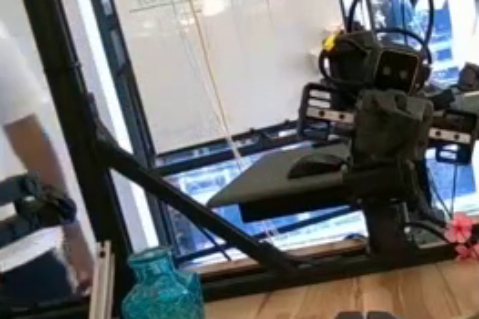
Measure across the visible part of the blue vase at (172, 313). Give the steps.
Physical size: about 7.8 cm
Edges: (122, 313), (204, 313)
Apparent size = 204 - 122 = 82 px
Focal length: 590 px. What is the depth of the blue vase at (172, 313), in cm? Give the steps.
Depth = focal length * physical size / apparent size = 590 * 7.8 / 82 = 56.1 cm
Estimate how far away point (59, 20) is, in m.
0.71
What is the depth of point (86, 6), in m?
3.40
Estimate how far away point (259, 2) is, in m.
3.17
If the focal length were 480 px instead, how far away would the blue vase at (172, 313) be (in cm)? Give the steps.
Depth = focal length * physical size / apparent size = 480 * 7.8 / 82 = 45.7 cm
